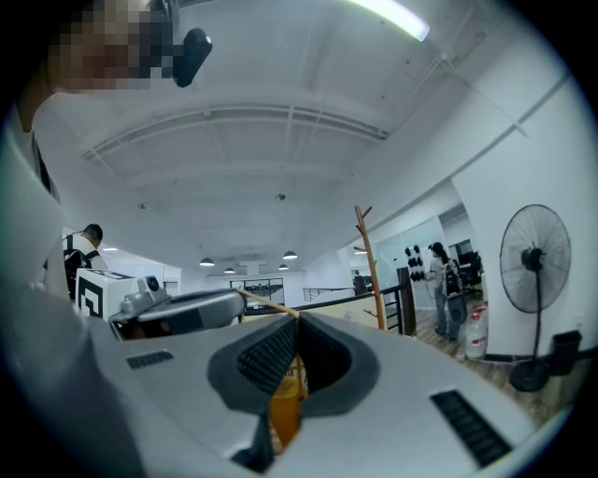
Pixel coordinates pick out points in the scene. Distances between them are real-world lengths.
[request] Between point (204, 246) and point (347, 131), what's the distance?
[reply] about 6.04 meters
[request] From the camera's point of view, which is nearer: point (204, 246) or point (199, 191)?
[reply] point (199, 191)
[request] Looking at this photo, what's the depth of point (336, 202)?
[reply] about 3.83 meters
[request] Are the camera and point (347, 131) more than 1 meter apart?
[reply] yes
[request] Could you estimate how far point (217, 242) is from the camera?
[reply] about 5.05 meters
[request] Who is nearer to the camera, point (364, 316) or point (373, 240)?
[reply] point (364, 316)
